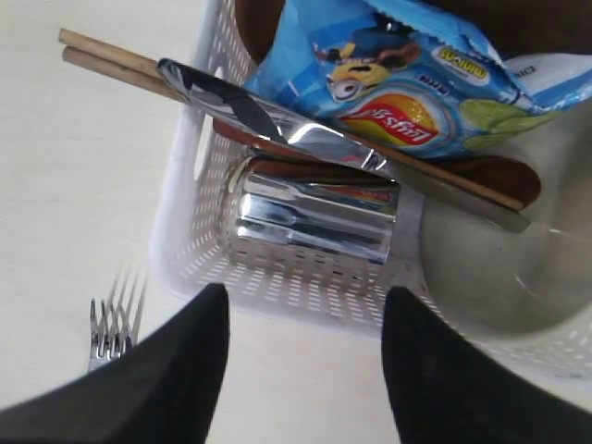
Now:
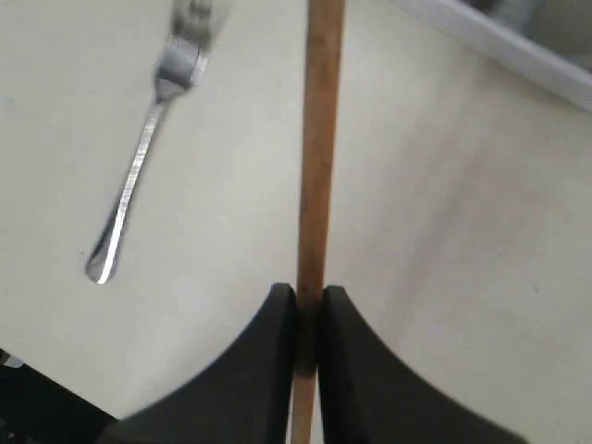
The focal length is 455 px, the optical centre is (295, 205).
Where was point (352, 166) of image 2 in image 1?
[315, 402]
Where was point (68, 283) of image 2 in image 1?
out of view
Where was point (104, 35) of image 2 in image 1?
[38, 346]
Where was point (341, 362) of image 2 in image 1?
on the gripper
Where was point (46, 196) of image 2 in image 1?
out of view
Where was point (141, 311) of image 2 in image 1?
out of view
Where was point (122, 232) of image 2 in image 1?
out of view
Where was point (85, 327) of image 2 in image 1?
out of view
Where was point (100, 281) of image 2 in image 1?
out of view
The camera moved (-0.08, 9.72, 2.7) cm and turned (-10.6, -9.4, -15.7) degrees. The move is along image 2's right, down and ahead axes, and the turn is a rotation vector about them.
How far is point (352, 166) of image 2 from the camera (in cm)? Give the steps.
Match in image 1: (315, 402)
Lens distortion: small
Without the rotation = (315, 402) rotated by (10.6, 9.4, 15.7) degrees = (346, 319)
Disparity in y = 319 - 166 = 153 px
Pixels from centre = 319 - 205 = 114 px
Depth = (focal length · move down - pixels from centre · move ahead) / disparity = (455 · 9.72 - 114 · 2.7) / 153 = (4422.6 - 307.8) / 153 = 4114.8 / 153 = 26.9 cm
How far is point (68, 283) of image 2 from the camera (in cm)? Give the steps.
Match in image 1: out of view, so can't triangulate
Depth ≈ 32.0 cm
